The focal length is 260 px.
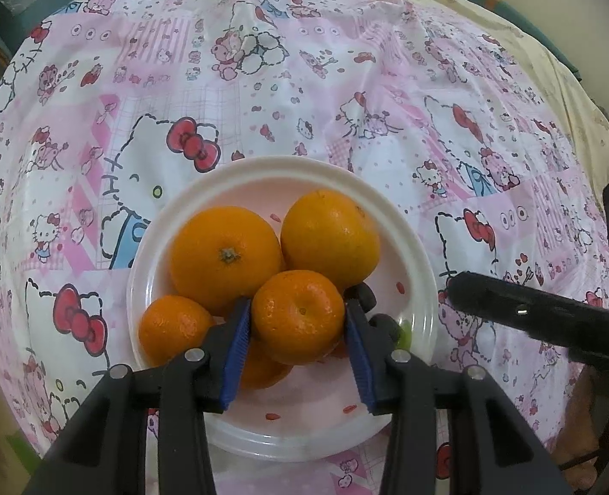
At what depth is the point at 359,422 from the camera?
13.3 cm

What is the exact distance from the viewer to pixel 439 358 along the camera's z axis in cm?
17.2

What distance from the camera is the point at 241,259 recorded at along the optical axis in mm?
124

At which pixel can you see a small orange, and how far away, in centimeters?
(298, 315), 10.2 centimeters

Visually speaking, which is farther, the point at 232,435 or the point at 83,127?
the point at 83,127

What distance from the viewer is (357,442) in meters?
0.122

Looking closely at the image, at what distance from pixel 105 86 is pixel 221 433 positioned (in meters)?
0.305

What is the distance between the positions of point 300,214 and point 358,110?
0.144 meters

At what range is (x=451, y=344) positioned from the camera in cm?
17.4

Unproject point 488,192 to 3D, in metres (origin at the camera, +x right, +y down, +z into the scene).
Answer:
(0.202, -0.058, 0.232)

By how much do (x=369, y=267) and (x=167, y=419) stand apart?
131 mm

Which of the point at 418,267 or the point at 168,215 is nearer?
the point at 168,215

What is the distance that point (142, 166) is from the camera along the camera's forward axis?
167 millimetres

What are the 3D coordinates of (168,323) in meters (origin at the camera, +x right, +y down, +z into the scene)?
(-0.063, 0.035, 0.106)

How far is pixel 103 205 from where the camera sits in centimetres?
14.6

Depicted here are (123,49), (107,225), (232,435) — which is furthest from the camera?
(123,49)

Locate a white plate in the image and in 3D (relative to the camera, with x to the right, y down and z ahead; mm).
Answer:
(402, 238), at (72, -6, 184)

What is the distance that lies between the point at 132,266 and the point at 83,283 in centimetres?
4.5

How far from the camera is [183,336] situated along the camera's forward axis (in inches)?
4.23
